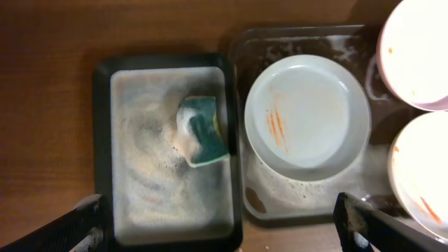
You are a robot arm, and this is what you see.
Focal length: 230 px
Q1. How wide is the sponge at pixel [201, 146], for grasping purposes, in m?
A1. Maybe 0.058 metres.

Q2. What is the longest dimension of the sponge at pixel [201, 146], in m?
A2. It's about 0.095 metres long.

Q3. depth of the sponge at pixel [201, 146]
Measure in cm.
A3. I'd say 30.8 centimetres.

